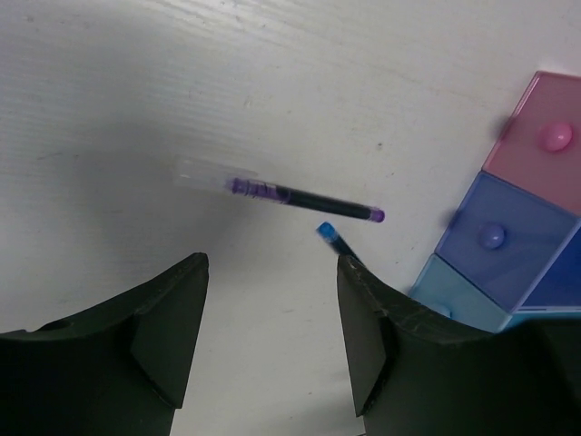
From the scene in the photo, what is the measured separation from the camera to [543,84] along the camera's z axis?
0.773 ft

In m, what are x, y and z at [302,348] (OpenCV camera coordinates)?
(0.016, 0.105, 0.296)

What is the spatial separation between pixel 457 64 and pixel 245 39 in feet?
0.43

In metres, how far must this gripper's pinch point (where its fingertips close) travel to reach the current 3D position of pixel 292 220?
0.08

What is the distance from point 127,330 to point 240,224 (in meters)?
0.14

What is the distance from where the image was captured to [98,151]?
0.540 ft

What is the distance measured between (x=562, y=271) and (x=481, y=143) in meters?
0.20

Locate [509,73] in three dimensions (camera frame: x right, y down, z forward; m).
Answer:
(0.148, -0.097, 0.231)

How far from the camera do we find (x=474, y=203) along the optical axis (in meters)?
0.27

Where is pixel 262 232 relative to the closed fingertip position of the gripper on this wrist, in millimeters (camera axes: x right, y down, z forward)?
(-8, -10, 73)

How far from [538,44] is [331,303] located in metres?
0.23

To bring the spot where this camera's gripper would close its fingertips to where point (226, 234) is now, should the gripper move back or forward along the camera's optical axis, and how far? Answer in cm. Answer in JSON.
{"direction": "forward", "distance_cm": 6.4}

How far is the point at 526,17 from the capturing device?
21.5 cm

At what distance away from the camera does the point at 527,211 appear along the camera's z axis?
0.23 m

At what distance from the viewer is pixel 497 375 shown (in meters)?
0.04

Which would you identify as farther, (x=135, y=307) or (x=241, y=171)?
(x=241, y=171)

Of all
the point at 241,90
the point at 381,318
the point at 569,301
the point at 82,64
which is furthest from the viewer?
the point at 569,301

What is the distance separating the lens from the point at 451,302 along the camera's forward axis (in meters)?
0.28

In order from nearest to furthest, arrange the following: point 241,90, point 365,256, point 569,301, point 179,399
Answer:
point 179,399 → point 241,90 → point 365,256 → point 569,301

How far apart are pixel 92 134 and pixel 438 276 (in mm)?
265

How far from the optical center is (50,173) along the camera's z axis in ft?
0.53

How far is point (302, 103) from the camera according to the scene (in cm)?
18.9

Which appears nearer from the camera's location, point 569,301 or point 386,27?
point 386,27

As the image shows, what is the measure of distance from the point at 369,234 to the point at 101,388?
0.21 m

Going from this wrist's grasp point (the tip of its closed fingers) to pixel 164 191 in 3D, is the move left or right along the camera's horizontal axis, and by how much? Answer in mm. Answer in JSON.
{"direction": "left", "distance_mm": 57}

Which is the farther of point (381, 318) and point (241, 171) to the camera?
point (241, 171)

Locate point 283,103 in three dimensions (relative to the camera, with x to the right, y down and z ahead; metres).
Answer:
(0.000, -0.062, 0.185)
